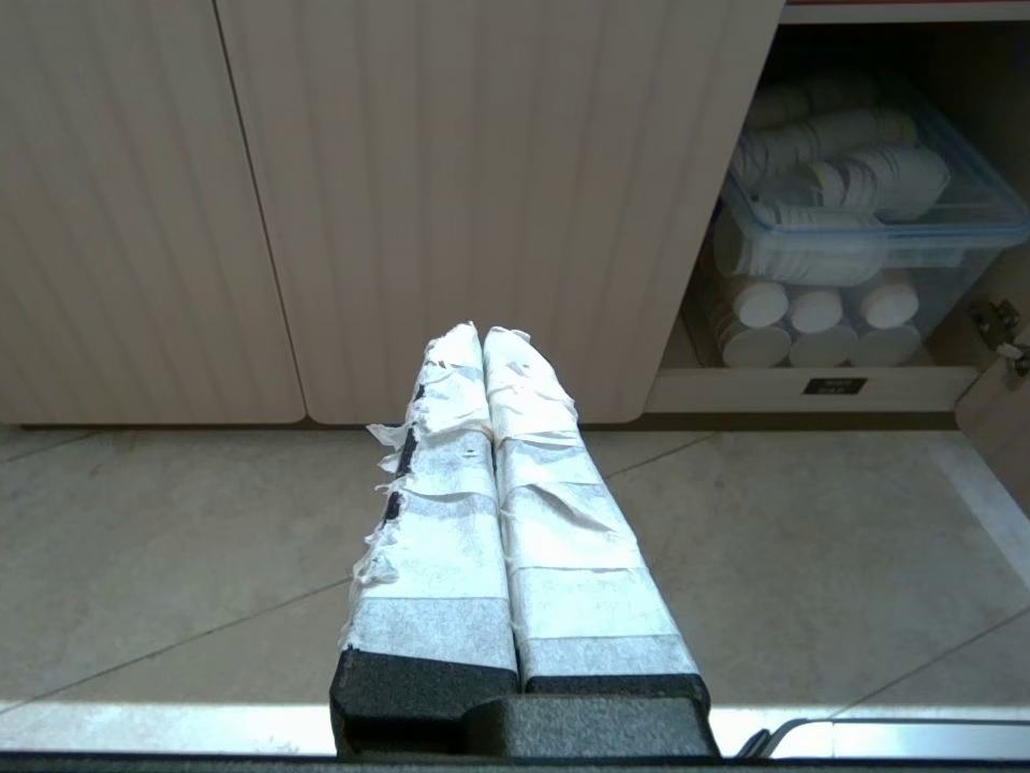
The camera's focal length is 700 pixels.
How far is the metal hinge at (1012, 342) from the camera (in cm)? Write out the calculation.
Physical size ~ 9.6 cm
Edges: (992, 301), (1029, 375)
Size in pixels = sqrt((1029 - 992)**2 + (375 - 301)**2) = 83 px
Depth = focal length * physical size / size in pixels = 700 * 9.6 / 83 = 81.0 cm
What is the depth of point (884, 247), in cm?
73.4
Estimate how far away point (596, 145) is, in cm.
60.2
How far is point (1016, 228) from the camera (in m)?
0.72
